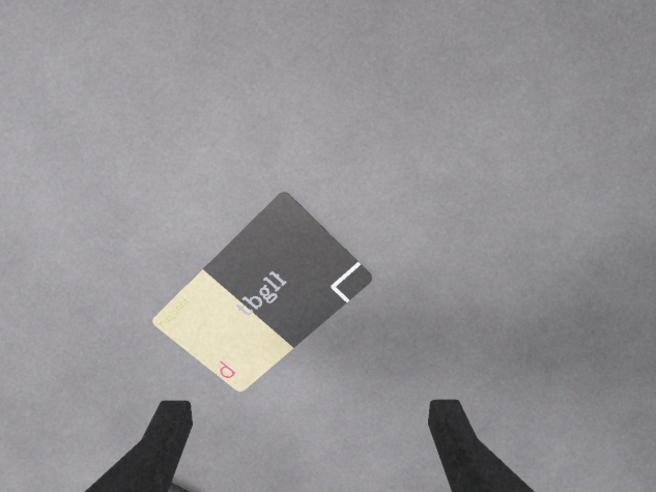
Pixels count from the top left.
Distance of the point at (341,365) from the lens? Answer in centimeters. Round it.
20cm.
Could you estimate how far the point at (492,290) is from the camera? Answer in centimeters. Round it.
19cm.
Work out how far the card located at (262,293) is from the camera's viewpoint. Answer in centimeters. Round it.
19cm.
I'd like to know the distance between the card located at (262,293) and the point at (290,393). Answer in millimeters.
54mm.
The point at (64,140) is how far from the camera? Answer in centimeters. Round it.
17cm.
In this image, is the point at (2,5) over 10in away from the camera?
No.
